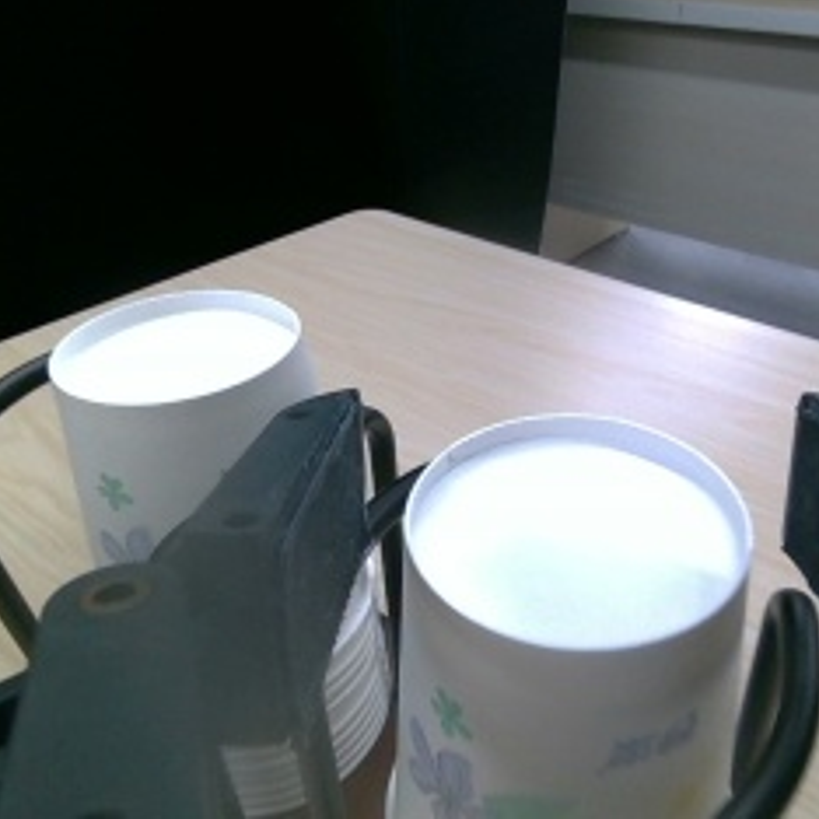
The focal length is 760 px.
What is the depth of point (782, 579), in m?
0.299
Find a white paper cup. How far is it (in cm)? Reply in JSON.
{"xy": [180, 372], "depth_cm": 15.6}
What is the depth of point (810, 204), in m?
1.419
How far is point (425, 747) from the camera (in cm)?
12.5
